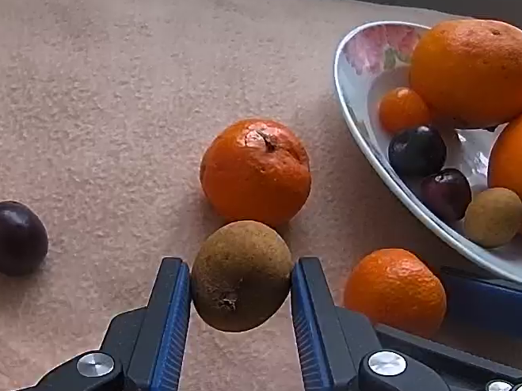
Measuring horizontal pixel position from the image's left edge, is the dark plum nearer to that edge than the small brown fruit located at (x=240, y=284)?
yes
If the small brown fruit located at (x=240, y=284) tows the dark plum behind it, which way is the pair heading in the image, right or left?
right
